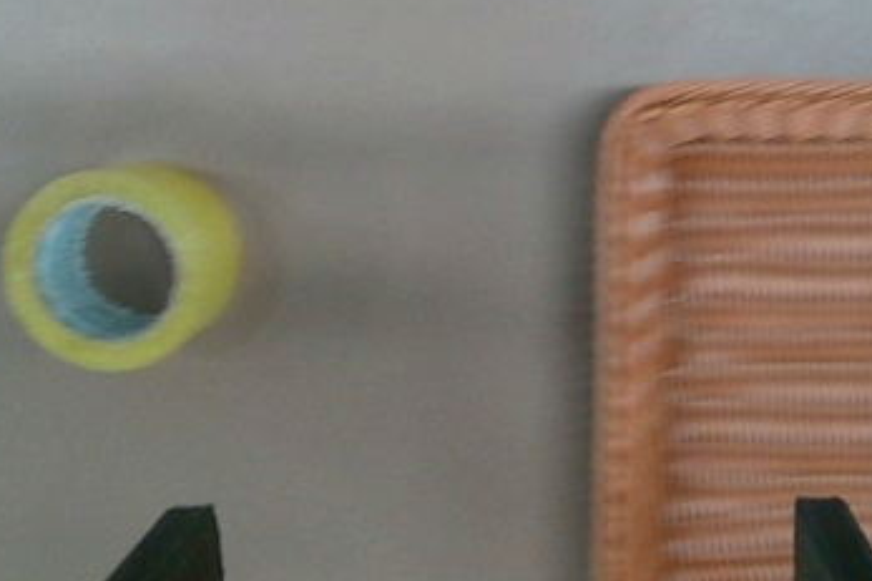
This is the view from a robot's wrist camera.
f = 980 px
- Sideways bump of the tape with the gripper: leading edge is left or right, camera view?
Options: right | left
- left
- From the camera's view, which way should the gripper move to reach the tape: right or left?
Options: right | left
- left
